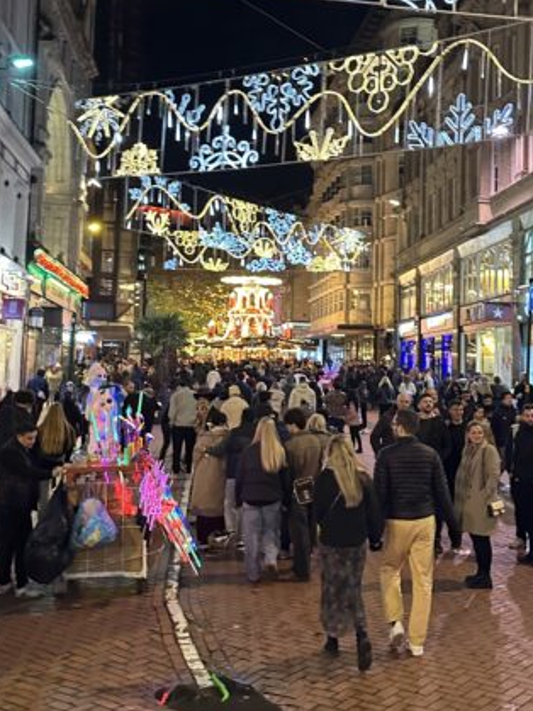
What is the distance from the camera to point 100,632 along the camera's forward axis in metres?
8.08

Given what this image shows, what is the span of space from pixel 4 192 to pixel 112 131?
1178 centimetres

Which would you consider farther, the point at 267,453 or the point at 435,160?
the point at 435,160

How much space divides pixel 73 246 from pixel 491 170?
19.1 metres

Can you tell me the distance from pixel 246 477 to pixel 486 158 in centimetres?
2914

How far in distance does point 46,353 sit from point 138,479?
91.9 feet

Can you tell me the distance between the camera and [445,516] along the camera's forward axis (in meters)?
7.47

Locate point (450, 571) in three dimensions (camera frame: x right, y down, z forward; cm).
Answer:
(206, 239, 1031)

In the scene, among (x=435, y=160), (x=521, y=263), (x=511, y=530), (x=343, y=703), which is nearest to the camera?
(x=343, y=703)

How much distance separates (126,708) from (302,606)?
114 inches

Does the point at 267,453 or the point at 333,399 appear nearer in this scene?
the point at 267,453

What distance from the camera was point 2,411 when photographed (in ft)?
39.9

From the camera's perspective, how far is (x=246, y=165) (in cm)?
1602

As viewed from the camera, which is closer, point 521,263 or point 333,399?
point 333,399

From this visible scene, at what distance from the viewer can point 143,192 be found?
875 inches

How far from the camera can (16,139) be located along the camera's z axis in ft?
90.9

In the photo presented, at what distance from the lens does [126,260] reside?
66.3 metres

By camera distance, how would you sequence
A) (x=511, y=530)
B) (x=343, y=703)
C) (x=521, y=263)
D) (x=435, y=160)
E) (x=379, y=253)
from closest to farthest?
1. (x=343, y=703)
2. (x=511, y=530)
3. (x=521, y=263)
4. (x=435, y=160)
5. (x=379, y=253)

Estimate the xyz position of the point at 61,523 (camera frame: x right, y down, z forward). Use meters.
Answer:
(-1.92, 1.57, 9.03)

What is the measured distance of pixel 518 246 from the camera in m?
31.9

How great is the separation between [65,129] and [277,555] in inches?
1237

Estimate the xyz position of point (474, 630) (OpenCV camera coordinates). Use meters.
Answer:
(1.78, 2.34, 7.93)

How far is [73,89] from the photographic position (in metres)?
40.9
